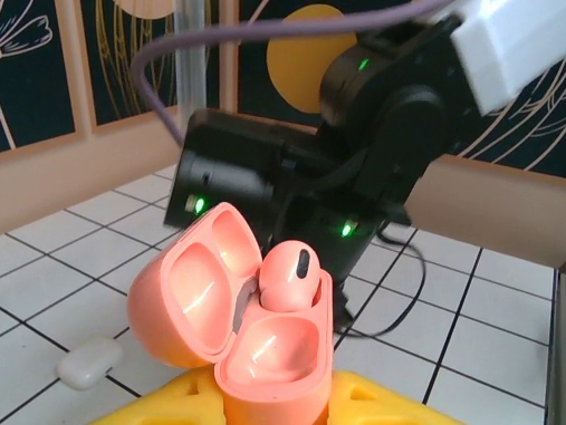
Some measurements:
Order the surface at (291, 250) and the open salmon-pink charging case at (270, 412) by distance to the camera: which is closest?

open salmon-pink charging case at (270, 412)

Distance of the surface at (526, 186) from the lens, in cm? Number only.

69.0

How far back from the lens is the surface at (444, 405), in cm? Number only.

40.6

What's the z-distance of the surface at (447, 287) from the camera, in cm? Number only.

58.3

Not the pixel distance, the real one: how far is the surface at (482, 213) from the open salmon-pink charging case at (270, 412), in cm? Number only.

74.1

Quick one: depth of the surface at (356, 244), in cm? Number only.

25.5

